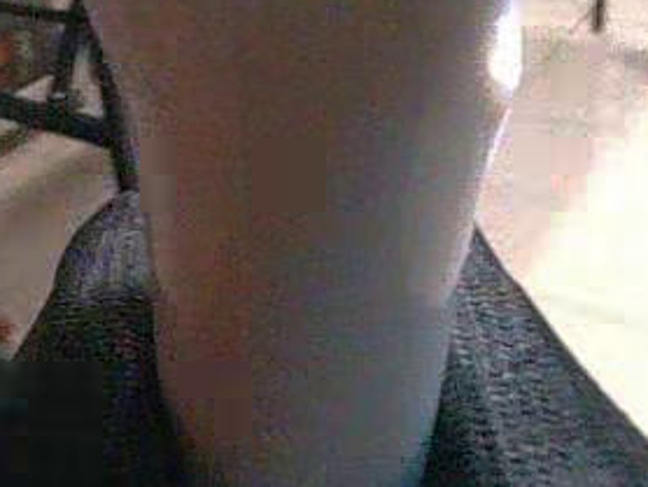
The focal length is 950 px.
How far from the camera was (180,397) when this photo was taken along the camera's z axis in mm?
63

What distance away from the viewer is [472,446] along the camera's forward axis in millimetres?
61

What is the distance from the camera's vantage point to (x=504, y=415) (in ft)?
0.211

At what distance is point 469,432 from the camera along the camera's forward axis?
6.2 centimetres

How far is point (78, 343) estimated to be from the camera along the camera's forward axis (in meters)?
0.064
